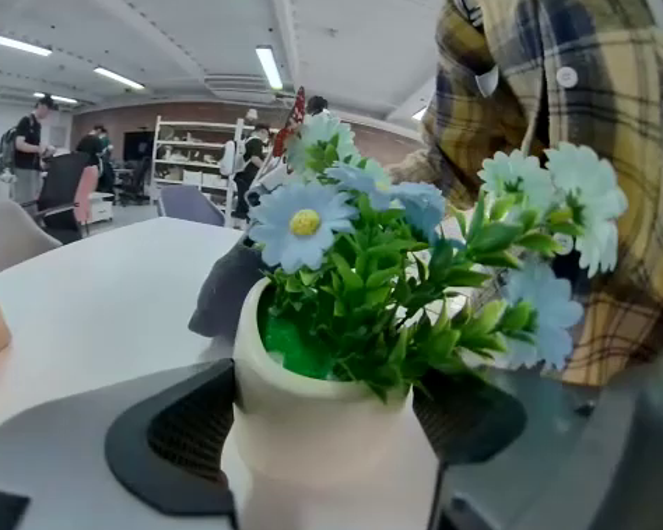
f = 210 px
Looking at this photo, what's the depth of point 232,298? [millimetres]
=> 145 mm
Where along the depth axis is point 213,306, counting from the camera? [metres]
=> 0.143 m
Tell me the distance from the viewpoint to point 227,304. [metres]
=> 0.145 m
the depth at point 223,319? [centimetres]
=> 14.7 cm
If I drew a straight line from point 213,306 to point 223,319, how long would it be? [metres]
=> 0.013 m
